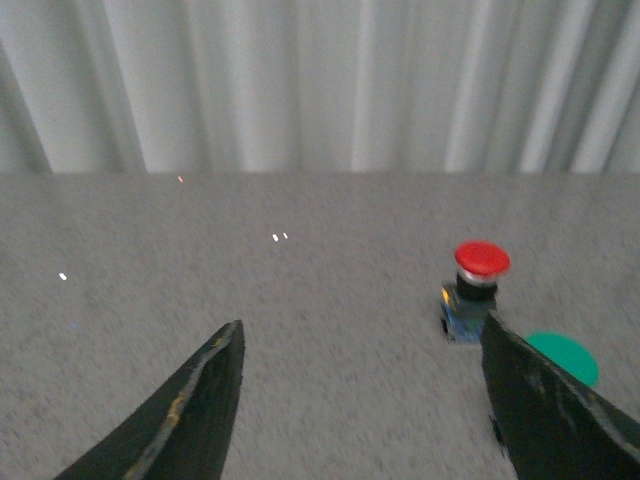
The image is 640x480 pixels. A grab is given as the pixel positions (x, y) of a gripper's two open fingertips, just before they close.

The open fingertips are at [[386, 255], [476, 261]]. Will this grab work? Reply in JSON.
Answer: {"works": false, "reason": "misses"}

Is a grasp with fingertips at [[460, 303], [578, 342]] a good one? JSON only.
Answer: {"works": false, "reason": "slips"}

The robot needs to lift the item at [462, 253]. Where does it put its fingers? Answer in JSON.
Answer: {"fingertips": [[431, 285], [517, 286]]}

